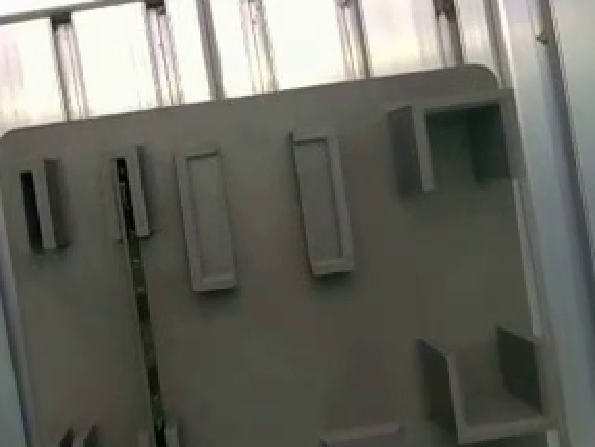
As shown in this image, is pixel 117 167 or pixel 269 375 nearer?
pixel 117 167

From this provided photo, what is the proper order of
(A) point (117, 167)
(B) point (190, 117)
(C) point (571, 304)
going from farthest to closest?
(C) point (571, 304), (B) point (190, 117), (A) point (117, 167)

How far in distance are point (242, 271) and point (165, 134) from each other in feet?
0.209

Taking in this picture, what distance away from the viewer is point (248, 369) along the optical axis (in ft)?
1.110

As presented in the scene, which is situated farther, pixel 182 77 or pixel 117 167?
pixel 182 77

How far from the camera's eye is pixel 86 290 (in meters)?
0.330

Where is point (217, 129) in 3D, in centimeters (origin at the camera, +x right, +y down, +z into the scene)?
(-3.3, -3.8, 33.1)

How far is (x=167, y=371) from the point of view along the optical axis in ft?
1.100

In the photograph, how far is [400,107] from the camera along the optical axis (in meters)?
0.340

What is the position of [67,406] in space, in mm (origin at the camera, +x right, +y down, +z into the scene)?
(-94, 75, 332)

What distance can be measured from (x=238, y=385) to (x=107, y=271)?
0.071 m

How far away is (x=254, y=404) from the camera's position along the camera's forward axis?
34.0 centimetres

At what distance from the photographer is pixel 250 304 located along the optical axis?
13.26 inches

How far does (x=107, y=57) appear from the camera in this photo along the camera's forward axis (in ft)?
1.099

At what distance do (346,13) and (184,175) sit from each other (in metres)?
0.098

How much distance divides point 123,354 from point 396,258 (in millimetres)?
118

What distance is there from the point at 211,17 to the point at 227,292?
114 millimetres

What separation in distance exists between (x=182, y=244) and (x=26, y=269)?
2.55 inches

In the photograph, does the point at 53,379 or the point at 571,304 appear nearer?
the point at 53,379

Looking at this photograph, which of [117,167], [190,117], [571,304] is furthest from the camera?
[571,304]

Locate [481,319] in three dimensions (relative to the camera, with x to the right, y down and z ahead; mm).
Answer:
(74, 39, 347)

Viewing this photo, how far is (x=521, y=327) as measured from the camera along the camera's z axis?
34.8 cm

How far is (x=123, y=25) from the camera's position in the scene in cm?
33.5
